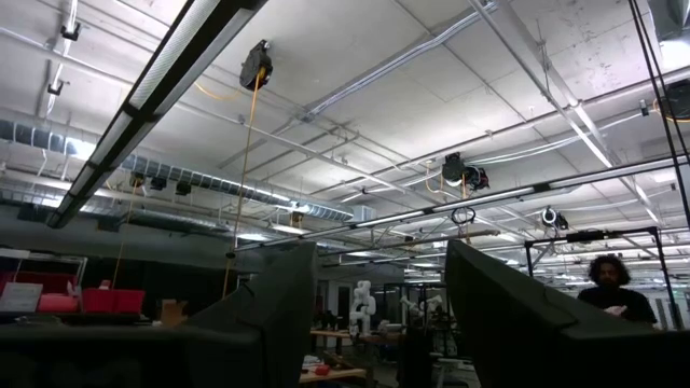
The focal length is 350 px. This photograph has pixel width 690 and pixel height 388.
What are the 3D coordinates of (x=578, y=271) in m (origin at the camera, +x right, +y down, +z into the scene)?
(2.961, 0.958, 4.405)

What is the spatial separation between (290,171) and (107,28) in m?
2.209

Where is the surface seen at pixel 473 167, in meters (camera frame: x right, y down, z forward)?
(1.352, -0.302, 3.689)

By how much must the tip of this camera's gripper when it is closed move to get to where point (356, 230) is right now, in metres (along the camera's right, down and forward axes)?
(0.128, 0.460, 4.797)

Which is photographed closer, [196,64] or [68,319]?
[196,64]

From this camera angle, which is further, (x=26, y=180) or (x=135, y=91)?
(x=26, y=180)

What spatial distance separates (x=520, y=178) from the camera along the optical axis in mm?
3859

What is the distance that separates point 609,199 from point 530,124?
2.161 metres

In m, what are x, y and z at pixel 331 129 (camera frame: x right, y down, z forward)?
(-0.136, -0.601, 3.169)

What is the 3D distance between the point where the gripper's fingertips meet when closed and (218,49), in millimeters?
1459

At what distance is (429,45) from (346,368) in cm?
255.5

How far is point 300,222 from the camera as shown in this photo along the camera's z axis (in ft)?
16.246

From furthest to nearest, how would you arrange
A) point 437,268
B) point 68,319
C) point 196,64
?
point 437,268, point 68,319, point 196,64

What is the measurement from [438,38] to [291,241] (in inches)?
144.51

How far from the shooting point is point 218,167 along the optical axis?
390.6 centimetres

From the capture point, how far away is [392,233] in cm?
516.6

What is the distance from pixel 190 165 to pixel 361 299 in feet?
7.418

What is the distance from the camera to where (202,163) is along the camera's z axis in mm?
3830

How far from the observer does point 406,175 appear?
4020 millimetres

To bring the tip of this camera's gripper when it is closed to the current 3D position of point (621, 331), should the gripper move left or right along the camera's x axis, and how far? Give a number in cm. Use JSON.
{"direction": "right", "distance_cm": 3.0}

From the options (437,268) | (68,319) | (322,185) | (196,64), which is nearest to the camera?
(196,64)

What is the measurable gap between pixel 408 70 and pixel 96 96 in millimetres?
2434

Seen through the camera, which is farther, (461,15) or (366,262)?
(366,262)

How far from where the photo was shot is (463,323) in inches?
3.64

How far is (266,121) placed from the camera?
3.087 m

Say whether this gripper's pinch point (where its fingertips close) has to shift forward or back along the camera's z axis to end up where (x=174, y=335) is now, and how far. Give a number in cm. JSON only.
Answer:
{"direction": "back", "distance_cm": 7.4}

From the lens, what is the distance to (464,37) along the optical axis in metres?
2.133
